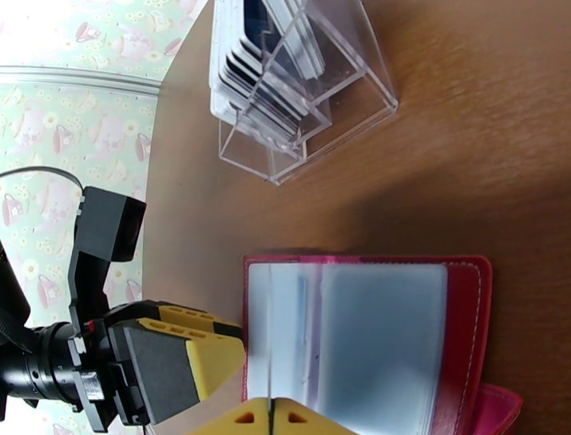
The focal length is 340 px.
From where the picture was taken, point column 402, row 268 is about 12 centimetres away.
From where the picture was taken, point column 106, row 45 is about 54 centimetres away.
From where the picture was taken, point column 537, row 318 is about 8 centimetres away.
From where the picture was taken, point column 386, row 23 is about 14 centimetres away.
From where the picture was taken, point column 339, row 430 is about 7 centimetres away.
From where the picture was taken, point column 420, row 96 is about 12 centimetres away.
